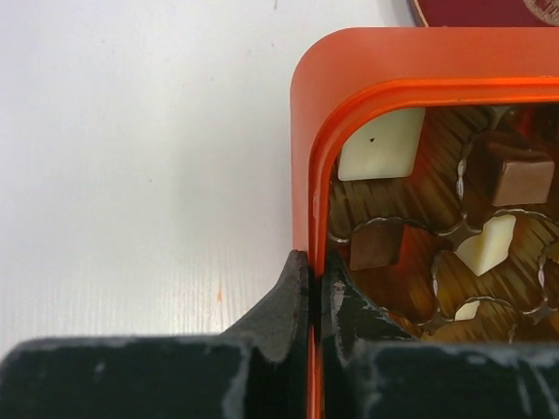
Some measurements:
the spot at pixel <410, 8> depth: 355 mm
real distance the spot at pixel <414, 239> to the spot at pixel <188, 101>: 236 mm
3D dist the spot at pixel <52, 191> to the spot at pixel <472, 299>: 296 mm
the spot at pixel <410, 8> ↔ the spot at pixel <394, 401> distance: 391 mm
the spot at pixel <186, 74> depth (from camera): 343 mm
